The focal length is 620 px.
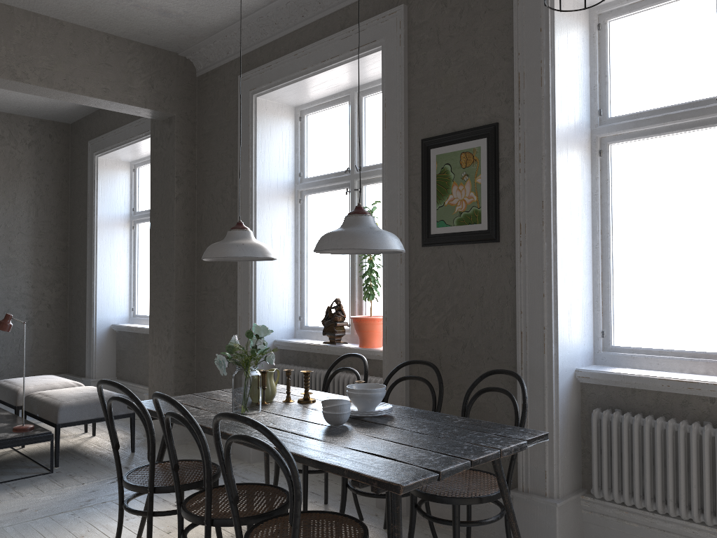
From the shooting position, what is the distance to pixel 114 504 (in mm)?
3764

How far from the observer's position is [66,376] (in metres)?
7.34

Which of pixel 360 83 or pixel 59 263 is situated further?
pixel 59 263

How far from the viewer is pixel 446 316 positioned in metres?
3.42

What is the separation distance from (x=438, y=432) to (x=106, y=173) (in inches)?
230

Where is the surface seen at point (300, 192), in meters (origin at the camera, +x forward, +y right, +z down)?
(4.98, -0.68, -0.61)

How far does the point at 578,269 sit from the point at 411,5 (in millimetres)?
1834

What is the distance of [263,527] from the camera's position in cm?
225

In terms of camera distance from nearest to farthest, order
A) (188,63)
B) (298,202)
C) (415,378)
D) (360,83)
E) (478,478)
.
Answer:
(478,478), (415,378), (360,83), (298,202), (188,63)

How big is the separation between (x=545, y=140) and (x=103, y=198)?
5.57 m

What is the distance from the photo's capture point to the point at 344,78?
4.31 meters

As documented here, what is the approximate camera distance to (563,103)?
3031 mm

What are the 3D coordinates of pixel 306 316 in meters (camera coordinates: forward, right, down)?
(4.96, -0.63, 0.38)

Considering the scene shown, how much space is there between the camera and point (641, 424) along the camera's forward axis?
2.81 metres

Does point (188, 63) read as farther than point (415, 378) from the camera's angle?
Yes

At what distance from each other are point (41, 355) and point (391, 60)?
19.1 ft

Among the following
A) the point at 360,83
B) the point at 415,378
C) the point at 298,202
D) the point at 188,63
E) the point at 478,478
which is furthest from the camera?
the point at 188,63

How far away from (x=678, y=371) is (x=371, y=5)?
2.76 metres

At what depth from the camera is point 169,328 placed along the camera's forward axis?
5.25 metres

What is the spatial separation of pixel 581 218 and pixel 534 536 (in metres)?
1.57

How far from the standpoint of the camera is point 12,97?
254 inches

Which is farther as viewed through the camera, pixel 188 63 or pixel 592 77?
pixel 188 63

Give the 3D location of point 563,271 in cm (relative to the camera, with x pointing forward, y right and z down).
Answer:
(299, 86, 1)
